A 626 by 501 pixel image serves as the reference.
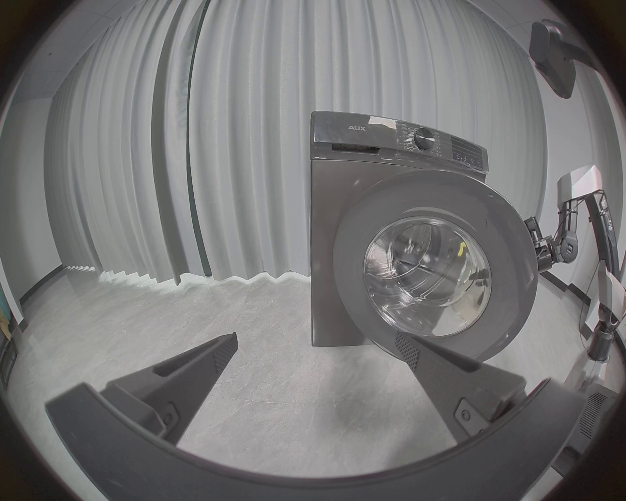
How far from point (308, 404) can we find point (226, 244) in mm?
1012

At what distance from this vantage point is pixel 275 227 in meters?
1.04

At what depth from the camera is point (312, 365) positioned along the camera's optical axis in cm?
60.2

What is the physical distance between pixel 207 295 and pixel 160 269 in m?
0.41

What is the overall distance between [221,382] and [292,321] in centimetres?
43.7

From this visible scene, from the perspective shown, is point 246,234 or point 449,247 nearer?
point 449,247

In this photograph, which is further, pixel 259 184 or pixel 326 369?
pixel 259 184

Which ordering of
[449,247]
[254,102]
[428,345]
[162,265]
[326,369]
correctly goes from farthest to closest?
1. [162,265]
2. [254,102]
3. [326,369]
4. [449,247]
5. [428,345]

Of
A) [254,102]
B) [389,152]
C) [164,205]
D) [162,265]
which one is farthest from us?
[162,265]

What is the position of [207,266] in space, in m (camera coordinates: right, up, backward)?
(-0.746, -0.117, -1.094)

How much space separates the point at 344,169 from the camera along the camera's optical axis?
0.39m

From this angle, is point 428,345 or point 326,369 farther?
point 326,369

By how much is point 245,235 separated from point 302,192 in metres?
0.44

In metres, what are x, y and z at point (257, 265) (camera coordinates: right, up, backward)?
(-0.386, -0.110, -1.157)

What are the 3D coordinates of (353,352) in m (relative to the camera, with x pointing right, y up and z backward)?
(0.177, -0.441, -0.655)

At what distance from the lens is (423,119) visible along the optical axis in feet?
2.51

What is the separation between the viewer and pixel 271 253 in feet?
3.58

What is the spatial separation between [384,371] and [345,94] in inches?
53.49

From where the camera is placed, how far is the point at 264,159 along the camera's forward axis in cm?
85.7

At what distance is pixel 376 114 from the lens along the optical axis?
749 mm

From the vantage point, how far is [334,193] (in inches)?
16.56

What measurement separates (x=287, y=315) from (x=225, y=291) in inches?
19.04

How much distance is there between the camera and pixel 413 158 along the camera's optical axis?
37.2cm
